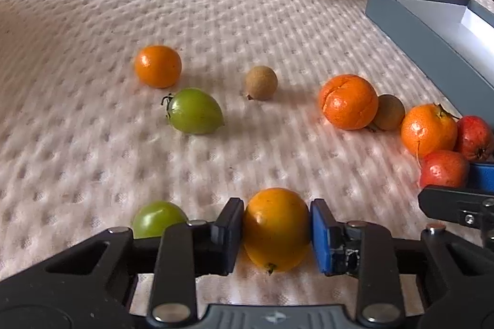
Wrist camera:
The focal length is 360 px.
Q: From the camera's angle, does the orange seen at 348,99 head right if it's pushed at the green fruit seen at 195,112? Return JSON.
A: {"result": "no"}
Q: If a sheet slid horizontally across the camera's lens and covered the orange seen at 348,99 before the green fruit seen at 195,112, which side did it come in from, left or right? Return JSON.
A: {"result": "right"}
